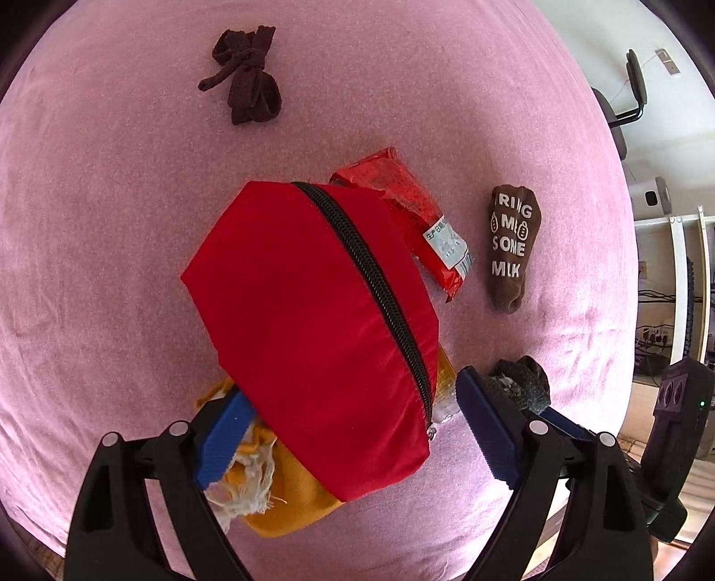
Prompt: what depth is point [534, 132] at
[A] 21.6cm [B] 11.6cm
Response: A

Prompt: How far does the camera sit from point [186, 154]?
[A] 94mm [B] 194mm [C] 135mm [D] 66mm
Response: C

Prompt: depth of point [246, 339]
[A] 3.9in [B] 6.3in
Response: A

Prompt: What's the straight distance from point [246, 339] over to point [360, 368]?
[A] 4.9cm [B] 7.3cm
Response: A

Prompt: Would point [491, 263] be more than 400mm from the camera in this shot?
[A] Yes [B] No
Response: B

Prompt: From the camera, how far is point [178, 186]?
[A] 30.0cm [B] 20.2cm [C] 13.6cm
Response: C

